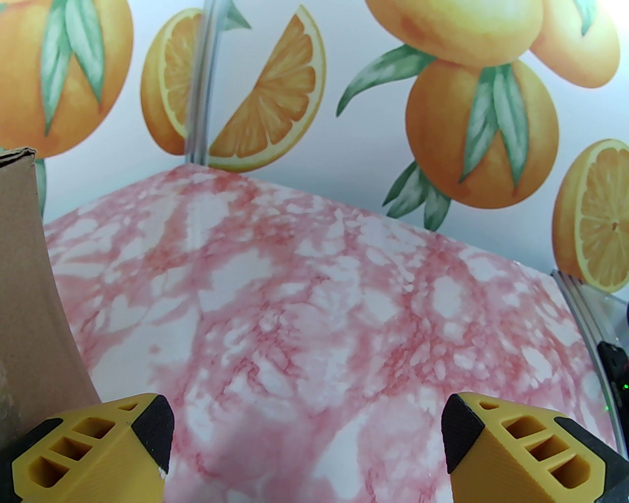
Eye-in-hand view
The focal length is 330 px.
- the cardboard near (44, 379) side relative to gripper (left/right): left
